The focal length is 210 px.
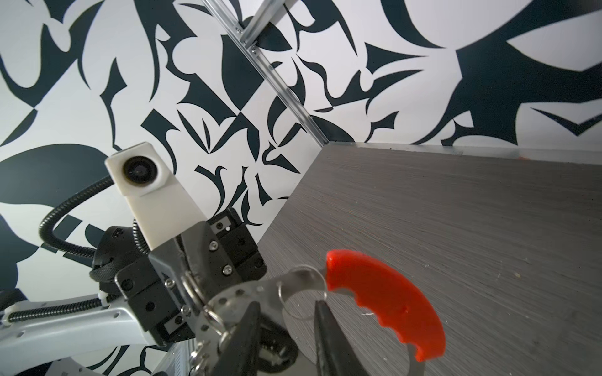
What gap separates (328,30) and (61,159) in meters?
0.683

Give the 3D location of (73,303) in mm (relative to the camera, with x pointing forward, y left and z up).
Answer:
(253, 257, -127)

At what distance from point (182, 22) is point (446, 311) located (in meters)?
0.817

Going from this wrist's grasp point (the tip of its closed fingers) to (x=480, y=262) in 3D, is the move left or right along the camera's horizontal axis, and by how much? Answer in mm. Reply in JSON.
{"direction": "right", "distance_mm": 276}

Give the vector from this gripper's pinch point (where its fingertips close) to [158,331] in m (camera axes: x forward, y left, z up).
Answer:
(0.068, 0.098, -0.051)

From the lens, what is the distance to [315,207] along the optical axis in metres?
0.616

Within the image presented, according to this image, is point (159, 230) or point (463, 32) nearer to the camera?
point (159, 230)

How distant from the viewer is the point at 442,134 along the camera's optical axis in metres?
0.447

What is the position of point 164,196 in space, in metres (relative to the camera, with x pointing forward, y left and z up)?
(0.162, 0.094, -0.005)

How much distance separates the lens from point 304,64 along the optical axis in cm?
56.4

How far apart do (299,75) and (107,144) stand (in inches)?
21.42

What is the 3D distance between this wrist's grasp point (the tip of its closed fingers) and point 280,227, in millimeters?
594

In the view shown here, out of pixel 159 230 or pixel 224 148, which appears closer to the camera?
pixel 159 230

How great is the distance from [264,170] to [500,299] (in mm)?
640

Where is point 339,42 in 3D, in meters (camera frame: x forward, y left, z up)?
(0.440, -0.108, 0.291)

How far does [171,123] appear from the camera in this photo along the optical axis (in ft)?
1.972

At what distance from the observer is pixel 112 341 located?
0.836 feet

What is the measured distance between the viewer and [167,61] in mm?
568

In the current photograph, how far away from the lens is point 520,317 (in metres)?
0.247

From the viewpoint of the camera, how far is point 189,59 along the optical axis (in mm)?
590

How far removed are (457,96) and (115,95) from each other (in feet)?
2.478

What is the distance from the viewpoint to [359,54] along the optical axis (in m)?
0.432

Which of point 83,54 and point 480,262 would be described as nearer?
point 480,262

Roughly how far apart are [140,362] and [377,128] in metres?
1.019

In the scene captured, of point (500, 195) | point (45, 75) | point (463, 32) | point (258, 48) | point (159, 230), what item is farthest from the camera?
point (258, 48)

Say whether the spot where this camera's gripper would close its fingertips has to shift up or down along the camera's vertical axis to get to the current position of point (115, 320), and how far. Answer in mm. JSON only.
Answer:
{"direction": "down", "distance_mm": 92}

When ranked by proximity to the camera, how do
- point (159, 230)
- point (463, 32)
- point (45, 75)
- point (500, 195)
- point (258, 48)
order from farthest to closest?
point (258, 48) → point (45, 75) → point (500, 195) → point (463, 32) → point (159, 230)
